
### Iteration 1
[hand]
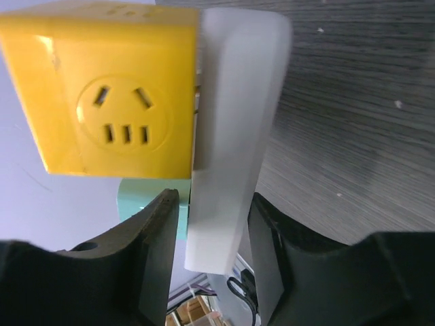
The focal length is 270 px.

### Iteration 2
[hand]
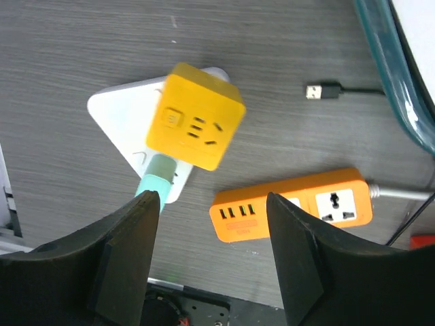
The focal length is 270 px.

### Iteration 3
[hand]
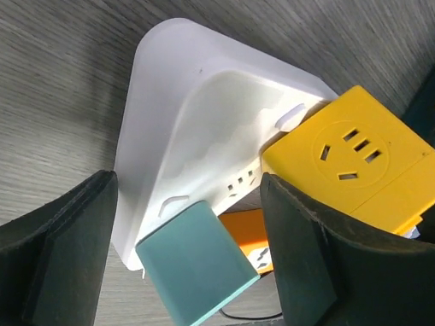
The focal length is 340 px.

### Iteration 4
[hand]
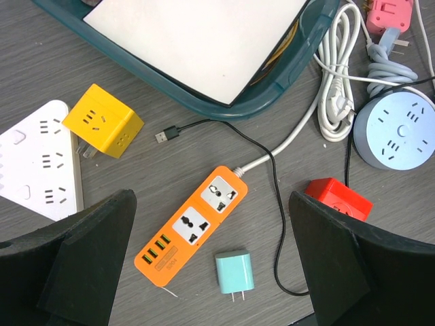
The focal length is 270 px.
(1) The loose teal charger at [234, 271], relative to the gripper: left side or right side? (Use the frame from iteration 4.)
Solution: right
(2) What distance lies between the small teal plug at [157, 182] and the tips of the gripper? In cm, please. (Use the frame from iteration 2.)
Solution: 9.8 centimetres
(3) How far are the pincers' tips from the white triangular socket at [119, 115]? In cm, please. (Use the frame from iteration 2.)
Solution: 15.1 centimetres
